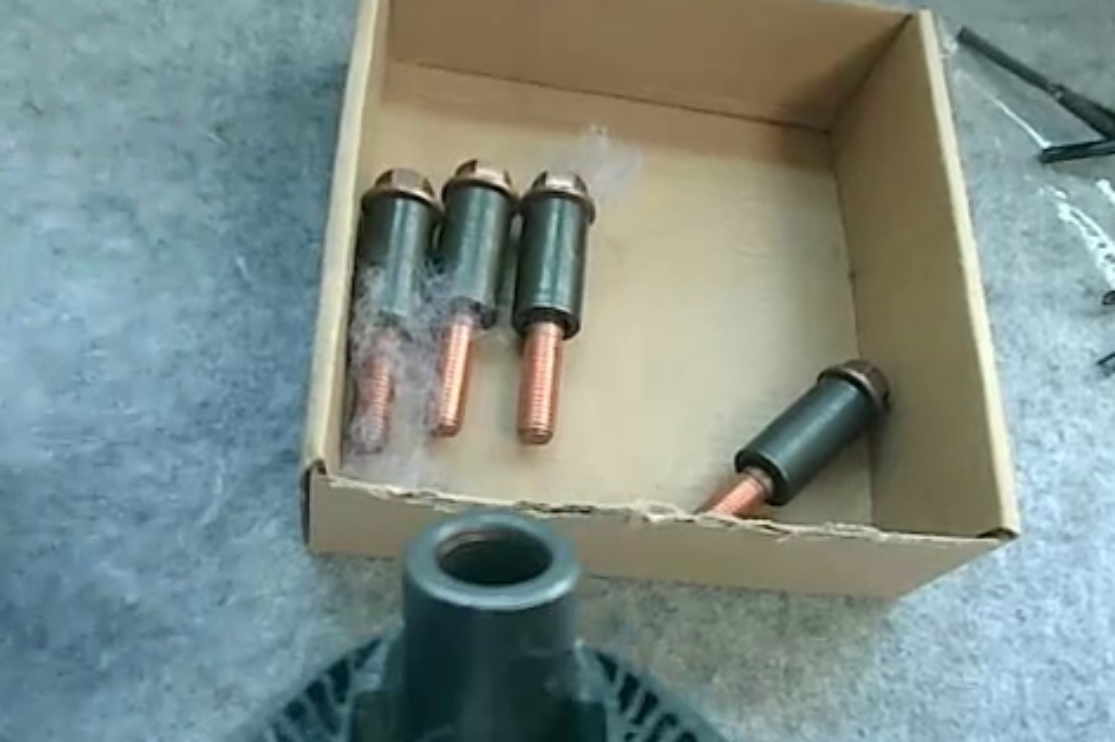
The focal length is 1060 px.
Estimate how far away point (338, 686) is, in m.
0.113
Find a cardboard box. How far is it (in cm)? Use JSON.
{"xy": [785, 239], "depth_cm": 31.3}
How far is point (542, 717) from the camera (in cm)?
11.2
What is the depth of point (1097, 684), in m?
0.278
